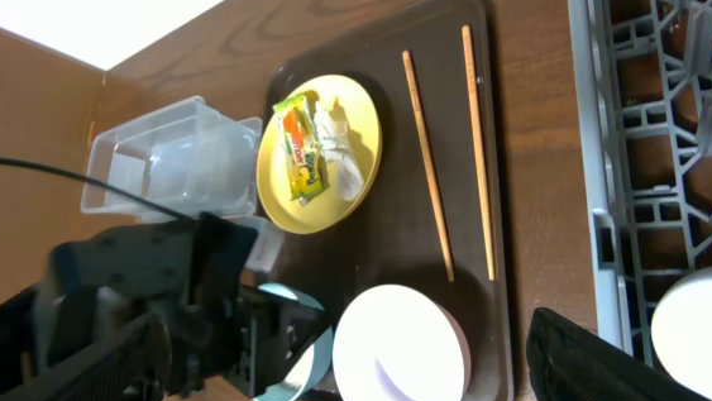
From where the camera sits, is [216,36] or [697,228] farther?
[216,36]

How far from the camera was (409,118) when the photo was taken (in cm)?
41.6

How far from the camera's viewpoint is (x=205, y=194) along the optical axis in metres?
0.48

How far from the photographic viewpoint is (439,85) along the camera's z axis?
40.2 cm

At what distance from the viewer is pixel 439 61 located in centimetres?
40.6

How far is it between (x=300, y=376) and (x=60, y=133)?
866 mm

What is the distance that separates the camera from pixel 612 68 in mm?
301

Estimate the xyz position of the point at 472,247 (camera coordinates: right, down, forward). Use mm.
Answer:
(99, 40, 354)

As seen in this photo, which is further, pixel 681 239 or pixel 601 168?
pixel 681 239

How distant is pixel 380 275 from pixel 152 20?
0.69m

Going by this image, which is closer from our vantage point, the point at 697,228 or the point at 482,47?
the point at 697,228

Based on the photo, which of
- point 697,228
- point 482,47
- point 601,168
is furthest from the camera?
point 482,47

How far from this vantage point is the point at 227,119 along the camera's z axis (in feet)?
1.70

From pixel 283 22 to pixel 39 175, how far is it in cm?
70.8

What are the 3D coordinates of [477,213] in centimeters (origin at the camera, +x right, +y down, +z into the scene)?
(10.4, 1.1, 35.7)

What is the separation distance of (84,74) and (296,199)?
80.4 cm

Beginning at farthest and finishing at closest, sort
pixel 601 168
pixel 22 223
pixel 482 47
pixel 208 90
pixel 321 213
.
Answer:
pixel 22 223
pixel 208 90
pixel 321 213
pixel 482 47
pixel 601 168

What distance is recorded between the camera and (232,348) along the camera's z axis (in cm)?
29.6

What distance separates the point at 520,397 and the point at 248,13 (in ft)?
2.04

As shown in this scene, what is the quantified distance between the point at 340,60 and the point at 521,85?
0.719ft

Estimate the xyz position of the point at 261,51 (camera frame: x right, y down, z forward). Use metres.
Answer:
(-0.140, -0.220, 0.595)

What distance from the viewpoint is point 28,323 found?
245 mm

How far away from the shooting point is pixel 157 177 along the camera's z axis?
0.71 m
